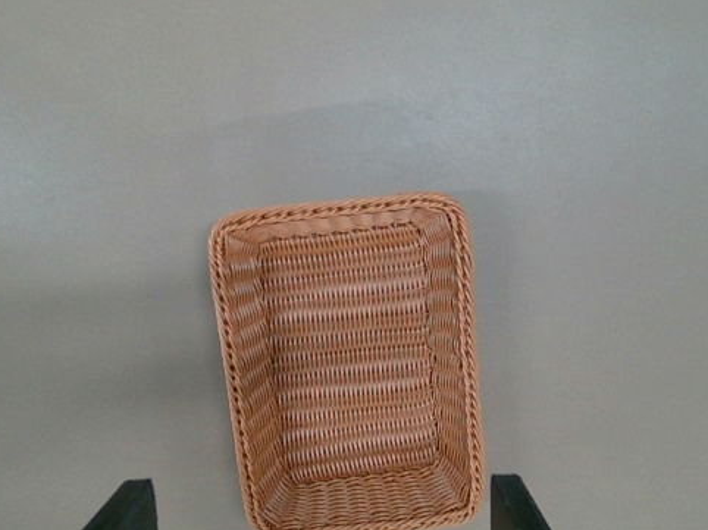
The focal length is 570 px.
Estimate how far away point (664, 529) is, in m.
0.64
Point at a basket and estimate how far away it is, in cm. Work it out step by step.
Position in the image: (344, 298)
Edge pixels: (226, 380), (475, 355)
Span in pixels = √((475 − 226)² + (380 − 355)²) = 250 px
Physical span ≈ 24.1 cm
Distance = focal length × physical span ÷ span in pixels = 570 × 24.1 ÷ 250 = 54.9 cm
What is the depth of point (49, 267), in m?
0.59
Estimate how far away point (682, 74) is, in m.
0.56
